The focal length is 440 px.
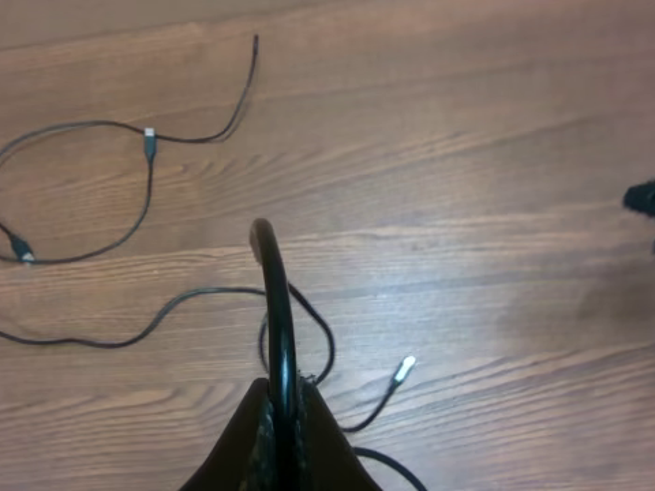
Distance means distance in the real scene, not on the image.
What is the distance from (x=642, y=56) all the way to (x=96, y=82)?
0.760 meters

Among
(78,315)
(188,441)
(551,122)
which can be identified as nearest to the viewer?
(188,441)

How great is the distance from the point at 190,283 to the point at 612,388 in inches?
18.47

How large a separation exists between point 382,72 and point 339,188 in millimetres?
190

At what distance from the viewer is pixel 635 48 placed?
62.9 cm

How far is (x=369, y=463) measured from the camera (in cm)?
45.3

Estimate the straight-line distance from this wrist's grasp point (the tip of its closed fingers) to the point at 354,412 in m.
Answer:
0.402

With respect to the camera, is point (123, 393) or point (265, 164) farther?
point (265, 164)

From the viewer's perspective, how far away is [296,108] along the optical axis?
604mm

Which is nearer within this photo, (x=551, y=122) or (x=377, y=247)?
(x=377, y=247)

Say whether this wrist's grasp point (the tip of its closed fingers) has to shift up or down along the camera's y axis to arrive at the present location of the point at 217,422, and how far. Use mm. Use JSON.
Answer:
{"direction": "down", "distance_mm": 156}

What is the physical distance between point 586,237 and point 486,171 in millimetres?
135

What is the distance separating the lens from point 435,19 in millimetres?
654

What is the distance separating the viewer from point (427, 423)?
1.529 ft

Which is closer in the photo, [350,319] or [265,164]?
[350,319]

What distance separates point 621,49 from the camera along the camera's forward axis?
0.629 meters

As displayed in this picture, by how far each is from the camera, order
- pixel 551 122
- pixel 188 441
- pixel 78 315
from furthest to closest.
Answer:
1. pixel 551 122
2. pixel 78 315
3. pixel 188 441

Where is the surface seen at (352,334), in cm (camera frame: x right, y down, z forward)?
(2.7, 9.9, 49.8)

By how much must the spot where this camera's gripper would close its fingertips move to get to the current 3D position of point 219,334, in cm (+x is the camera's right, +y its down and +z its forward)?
(-11.5, 6.8, 40.3)

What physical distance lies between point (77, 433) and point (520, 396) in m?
0.476

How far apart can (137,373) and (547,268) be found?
0.480m

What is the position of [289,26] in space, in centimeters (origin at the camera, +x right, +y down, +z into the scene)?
(-5.7, -32.6, 65.6)

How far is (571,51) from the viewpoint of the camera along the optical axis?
2.066 feet

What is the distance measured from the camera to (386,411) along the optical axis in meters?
0.470

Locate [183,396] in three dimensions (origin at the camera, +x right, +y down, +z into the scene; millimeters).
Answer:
(-159, 166, 475)

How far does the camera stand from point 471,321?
0.502 meters

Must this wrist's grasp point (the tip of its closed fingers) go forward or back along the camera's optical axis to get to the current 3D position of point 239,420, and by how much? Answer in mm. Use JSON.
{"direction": "back", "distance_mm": 22}
